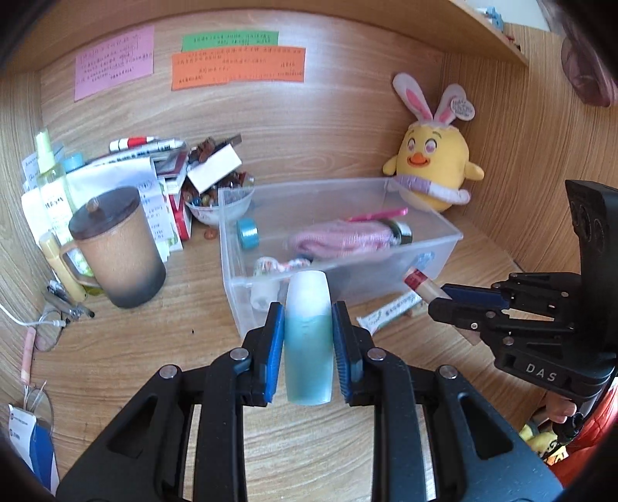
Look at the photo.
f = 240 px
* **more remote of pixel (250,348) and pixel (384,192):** pixel (384,192)
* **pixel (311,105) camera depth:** 34.7 cm
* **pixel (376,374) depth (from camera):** 7.1 cm
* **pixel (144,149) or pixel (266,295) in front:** pixel (266,295)
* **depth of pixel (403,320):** 23.0 cm
